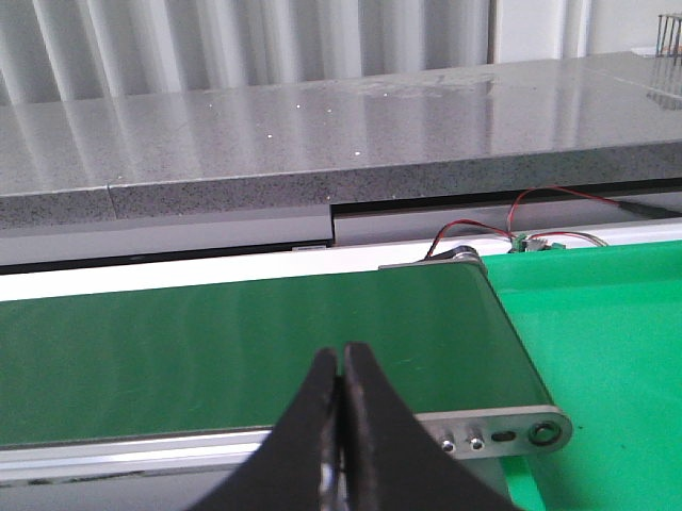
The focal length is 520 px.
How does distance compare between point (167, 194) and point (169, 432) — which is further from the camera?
point (167, 194)

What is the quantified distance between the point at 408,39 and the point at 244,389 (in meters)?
0.810

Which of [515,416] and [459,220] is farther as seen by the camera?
[459,220]

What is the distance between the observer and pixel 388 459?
0.233 ft

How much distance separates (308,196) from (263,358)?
0.848ft

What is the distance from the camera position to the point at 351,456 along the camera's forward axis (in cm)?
9.2

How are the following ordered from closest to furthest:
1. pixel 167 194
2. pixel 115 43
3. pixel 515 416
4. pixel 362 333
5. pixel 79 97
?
pixel 515 416 → pixel 362 333 → pixel 167 194 → pixel 115 43 → pixel 79 97

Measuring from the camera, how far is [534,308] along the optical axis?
0.442 meters

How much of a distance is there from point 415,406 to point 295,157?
36.7 centimetres

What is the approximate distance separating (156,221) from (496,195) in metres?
0.367

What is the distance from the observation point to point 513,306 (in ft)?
1.470

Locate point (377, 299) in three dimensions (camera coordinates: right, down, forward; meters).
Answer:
(0.027, 0.038, 0.356)

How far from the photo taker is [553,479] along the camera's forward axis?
0.965ft

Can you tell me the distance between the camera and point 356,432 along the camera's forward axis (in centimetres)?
8.5

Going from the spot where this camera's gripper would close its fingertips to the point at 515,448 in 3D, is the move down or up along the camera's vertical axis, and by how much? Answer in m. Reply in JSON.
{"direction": "down", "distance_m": 0.069}

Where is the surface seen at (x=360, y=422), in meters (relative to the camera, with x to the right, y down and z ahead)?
(0.004, 0.028, 0.083)

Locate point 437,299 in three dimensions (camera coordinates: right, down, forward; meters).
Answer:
(0.067, 0.038, 0.350)

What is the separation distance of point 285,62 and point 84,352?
2.399 feet

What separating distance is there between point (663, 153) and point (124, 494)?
0.543 m

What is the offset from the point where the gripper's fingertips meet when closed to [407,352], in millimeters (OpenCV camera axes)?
(37, 31, 187)

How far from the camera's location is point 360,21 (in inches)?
36.63

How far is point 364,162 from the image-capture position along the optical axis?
541 millimetres

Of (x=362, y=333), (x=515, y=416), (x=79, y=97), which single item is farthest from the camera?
(x=79, y=97)

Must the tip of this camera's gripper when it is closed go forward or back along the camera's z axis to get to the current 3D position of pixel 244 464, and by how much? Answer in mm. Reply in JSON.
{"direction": "back", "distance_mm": 45}

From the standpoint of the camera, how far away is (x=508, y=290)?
46.4 cm

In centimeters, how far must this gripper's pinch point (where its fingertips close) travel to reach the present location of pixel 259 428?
16.4
